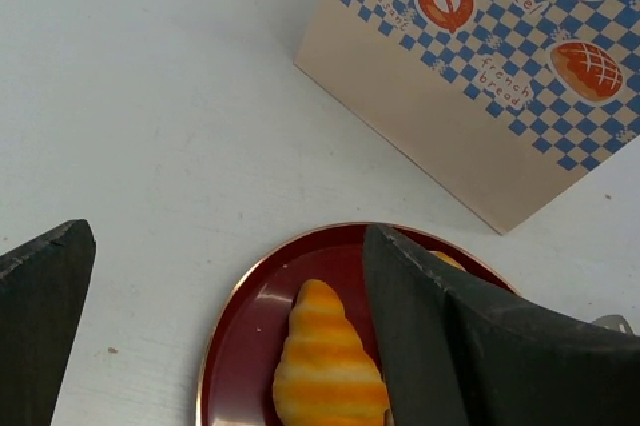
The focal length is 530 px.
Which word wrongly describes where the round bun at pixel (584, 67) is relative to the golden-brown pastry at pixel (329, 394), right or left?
Left
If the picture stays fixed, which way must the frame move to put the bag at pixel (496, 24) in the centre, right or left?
Right
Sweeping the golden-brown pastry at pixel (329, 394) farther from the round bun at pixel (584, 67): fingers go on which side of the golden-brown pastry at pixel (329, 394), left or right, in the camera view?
Right
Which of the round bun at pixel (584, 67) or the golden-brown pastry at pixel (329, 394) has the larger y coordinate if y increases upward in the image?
The round bun
